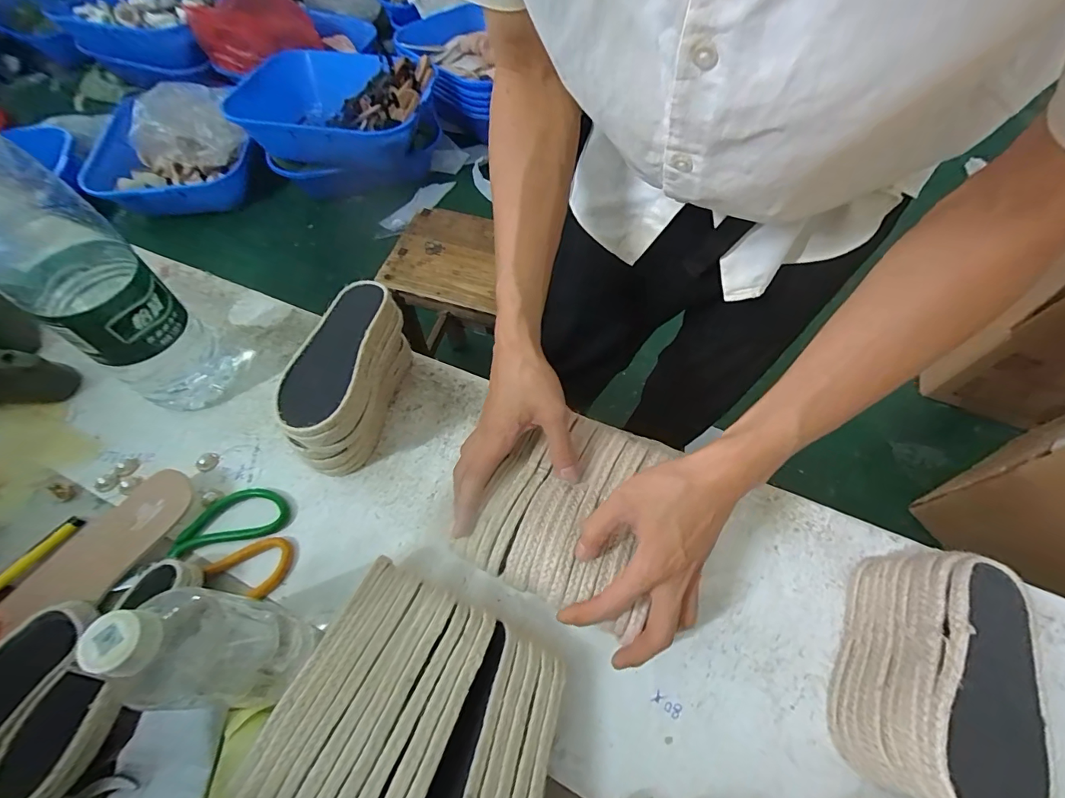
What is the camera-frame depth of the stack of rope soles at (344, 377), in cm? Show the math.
Edge pixels: (381, 284), (308, 465)
Actual size across the view ~ 19.9 cm
Size in pixels = sqrt((381 - 308)**2 + (465 - 284)**2) = 195 px
Focal length ~ 460 px
Distance from the camera = focal length * actual size / size in pixels = 460 * 19.9 / 195 = 46.9 cm
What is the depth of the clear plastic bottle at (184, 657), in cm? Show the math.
Edge pixels: (75, 650), (317, 643)
Actual size across the view ~ 16.7 cm
Size in pixels = sqrt((317 - 75)**2 + (650 - 643)**2) = 242 px
Distance from the camera = focal length * actual size / size in pixels = 460 * 16.7 / 242 = 31.7 cm
